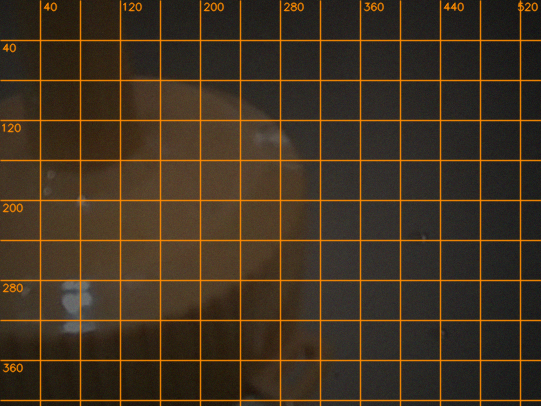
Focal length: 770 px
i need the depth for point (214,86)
~30.0 centimetres.
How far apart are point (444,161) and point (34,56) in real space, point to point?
~25.6 centimetres.
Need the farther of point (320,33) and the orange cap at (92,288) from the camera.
Point (320,33).
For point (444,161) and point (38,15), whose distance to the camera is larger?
Point (444,161).
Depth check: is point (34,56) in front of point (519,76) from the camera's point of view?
Yes.
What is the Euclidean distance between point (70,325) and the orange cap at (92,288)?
~0.4 centimetres.
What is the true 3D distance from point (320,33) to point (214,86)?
~4.8 centimetres.
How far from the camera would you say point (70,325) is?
~6.9 centimetres.
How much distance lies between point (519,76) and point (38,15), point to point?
~23.8 centimetres.
